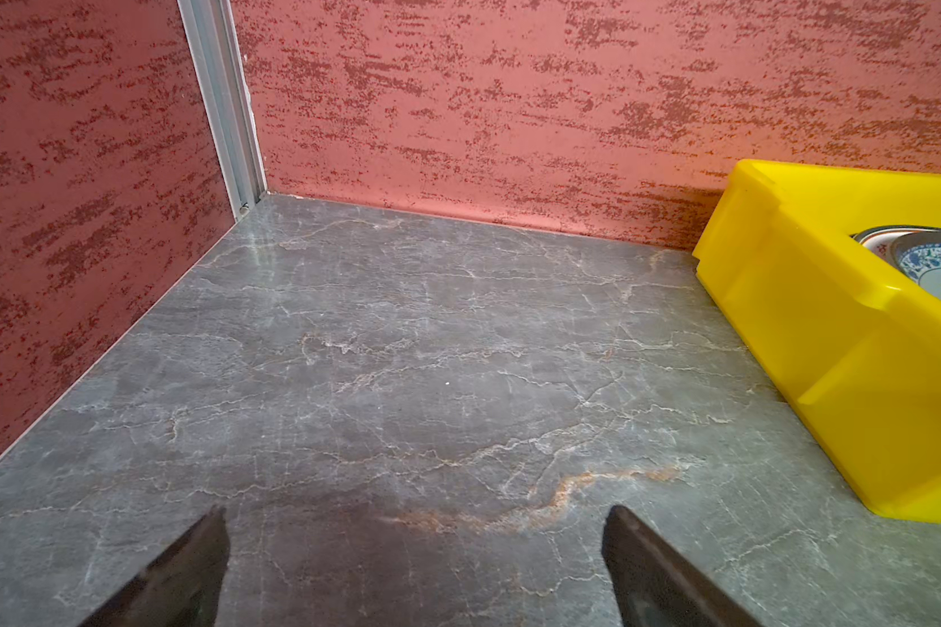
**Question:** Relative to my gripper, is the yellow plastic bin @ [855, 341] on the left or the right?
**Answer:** right

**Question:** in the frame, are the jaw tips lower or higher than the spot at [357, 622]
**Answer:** higher

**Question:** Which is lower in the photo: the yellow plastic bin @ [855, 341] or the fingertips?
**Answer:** the fingertips

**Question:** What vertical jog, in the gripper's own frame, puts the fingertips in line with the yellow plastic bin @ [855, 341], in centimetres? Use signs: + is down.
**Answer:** 2.2

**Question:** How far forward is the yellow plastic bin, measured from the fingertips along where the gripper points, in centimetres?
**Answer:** 12.1

